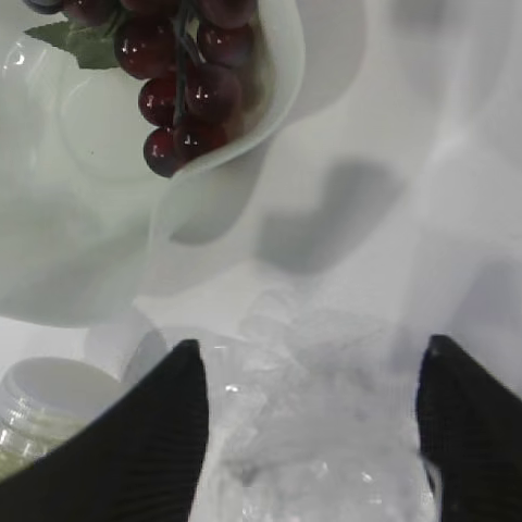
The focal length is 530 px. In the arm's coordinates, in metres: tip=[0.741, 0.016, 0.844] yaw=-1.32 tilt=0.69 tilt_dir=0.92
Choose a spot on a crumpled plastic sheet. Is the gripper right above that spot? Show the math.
Crumpled plastic sheet: pixel (312, 436)
Where the gripper would land: (380, 335)
Offset right in the picture ≈ -0.024 m
Offset up in the picture ≈ -0.032 m
Picture right, in the arm's axes = (cos(yaw), sin(yaw)) = (cos(-1.32), sin(-1.32)) = (0.248, -0.969)
Picture up, in the arm's axes = (-sin(yaw), cos(yaw)) = (0.969, 0.248)
Move = offset right × picture right + offset up × picture up = -0.024 × (0.248, -0.969) + (-0.032) × (0.969, 0.248) = (-0.037, 0.015) m
Target = tip + move = (0.741, 0.016) + (-0.037, 0.015) = (0.704, 0.031) m
Distance to move = √((-0.037)² + 0.015²) = 0.040 m
Lined up (within 0.02 m)? 0.040 ≥ 0.02, so no
